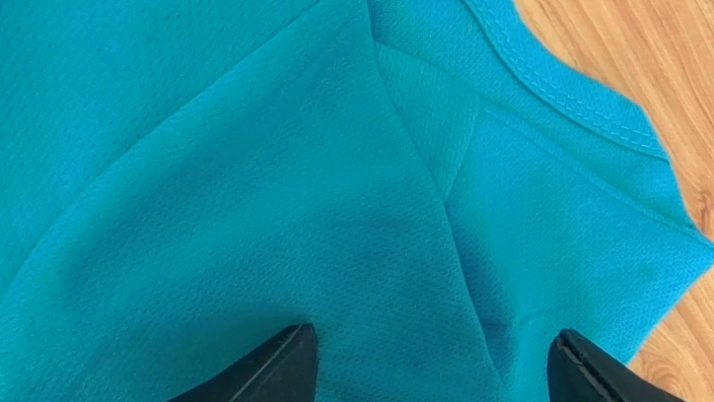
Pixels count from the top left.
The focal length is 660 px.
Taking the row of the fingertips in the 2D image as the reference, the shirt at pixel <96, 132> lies above it.
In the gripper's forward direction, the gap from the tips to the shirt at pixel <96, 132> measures 1.4 cm.
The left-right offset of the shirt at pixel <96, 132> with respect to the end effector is 6.2 cm to the left.
